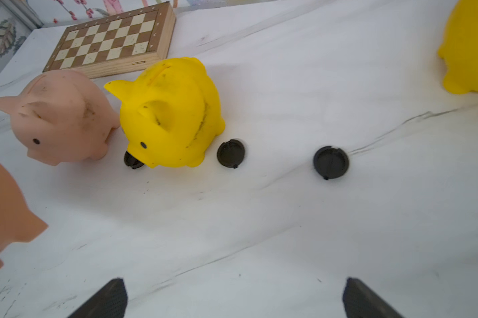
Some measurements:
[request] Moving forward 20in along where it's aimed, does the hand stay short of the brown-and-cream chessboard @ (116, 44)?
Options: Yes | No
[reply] No
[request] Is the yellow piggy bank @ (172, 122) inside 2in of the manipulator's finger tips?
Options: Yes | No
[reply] No
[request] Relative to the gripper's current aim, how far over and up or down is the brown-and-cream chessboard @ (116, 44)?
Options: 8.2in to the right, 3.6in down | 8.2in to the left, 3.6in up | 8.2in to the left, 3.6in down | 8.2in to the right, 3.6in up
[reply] 8.2in to the left, 3.6in up
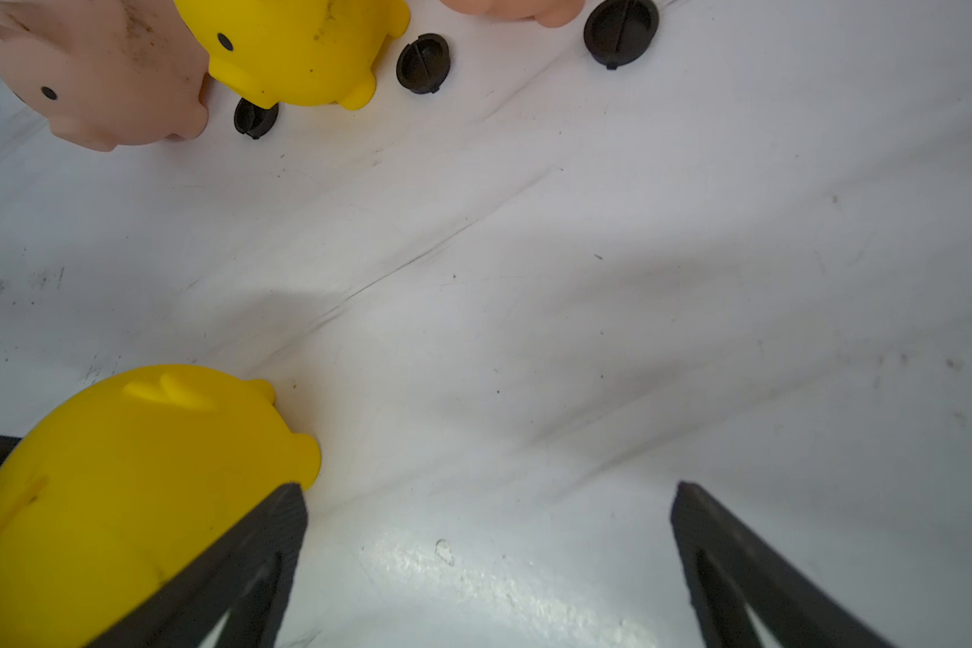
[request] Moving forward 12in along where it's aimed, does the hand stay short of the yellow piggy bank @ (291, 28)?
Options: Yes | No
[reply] No
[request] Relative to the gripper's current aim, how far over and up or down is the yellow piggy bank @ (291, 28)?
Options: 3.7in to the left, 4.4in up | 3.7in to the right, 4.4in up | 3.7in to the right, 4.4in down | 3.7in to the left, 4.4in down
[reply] 3.7in to the left, 4.4in up
